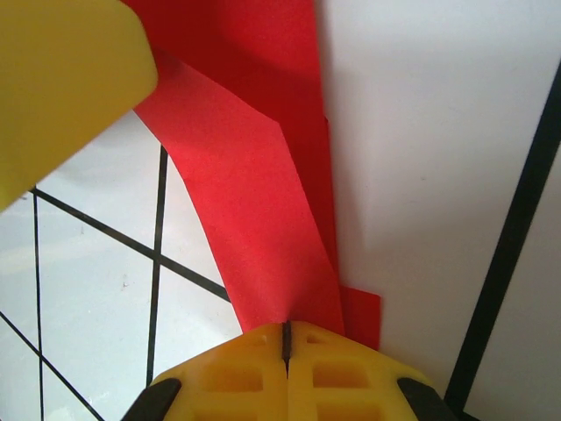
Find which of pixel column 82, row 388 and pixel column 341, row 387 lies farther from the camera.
Pixel column 82, row 388

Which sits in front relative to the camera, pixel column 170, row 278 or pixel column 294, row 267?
Pixel column 294, row 267

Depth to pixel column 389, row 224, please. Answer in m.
0.076 metres

